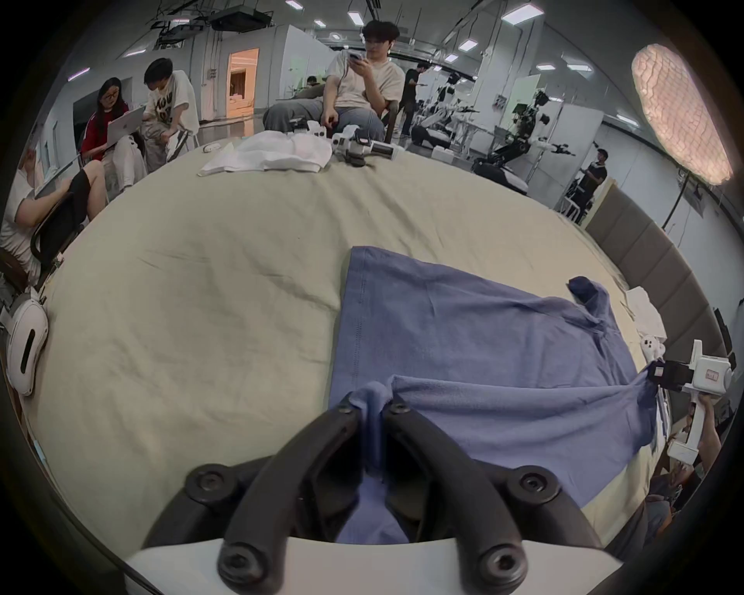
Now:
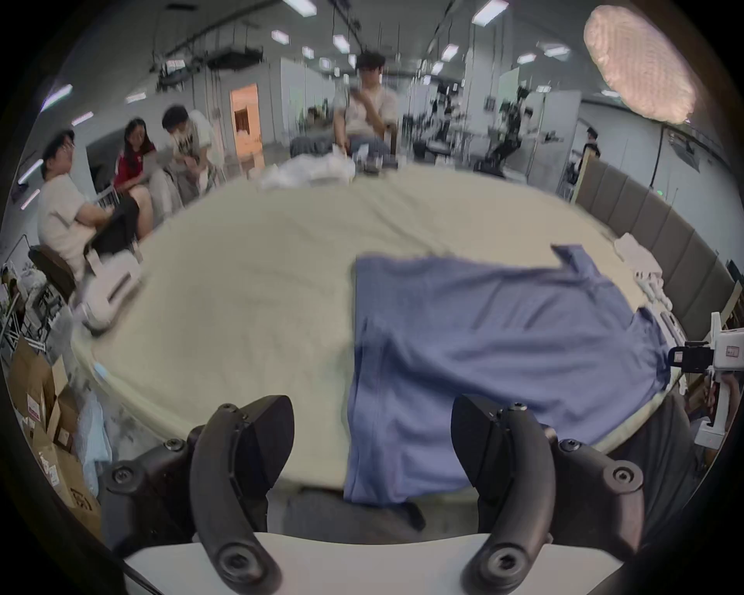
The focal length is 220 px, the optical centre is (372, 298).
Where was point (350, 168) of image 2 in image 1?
[325, 153]
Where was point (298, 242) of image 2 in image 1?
[195, 313]
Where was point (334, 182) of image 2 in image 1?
[297, 171]
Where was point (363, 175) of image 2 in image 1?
[342, 162]
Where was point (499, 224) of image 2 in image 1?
[524, 280]
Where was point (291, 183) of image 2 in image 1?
[241, 167]
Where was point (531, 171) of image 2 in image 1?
[532, 177]
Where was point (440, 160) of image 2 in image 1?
[438, 150]
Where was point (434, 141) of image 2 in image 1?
[435, 130]
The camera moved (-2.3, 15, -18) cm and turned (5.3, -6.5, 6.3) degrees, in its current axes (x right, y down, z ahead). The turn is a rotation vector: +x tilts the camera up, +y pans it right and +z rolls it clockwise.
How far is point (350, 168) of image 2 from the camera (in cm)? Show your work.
Same point in image 1: (325, 153)
Lens distortion: too large to triangulate
Depth ~ 66.7 cm
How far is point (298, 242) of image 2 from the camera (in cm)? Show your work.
Same point in image 1: (195, 313)
Lens distortion: too large to triangulate
Depth ~ 37.1 cm
